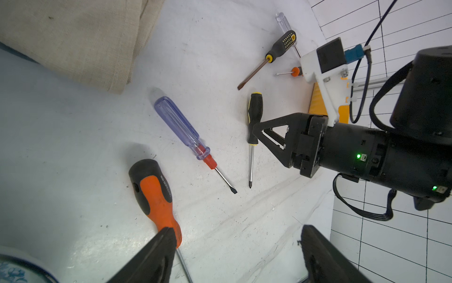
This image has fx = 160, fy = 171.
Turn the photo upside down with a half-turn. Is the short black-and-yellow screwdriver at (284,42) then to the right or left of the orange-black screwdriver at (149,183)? left
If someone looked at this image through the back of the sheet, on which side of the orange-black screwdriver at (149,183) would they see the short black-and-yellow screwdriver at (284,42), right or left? left
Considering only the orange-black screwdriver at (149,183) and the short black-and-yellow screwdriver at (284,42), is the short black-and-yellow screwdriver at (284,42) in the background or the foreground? the background
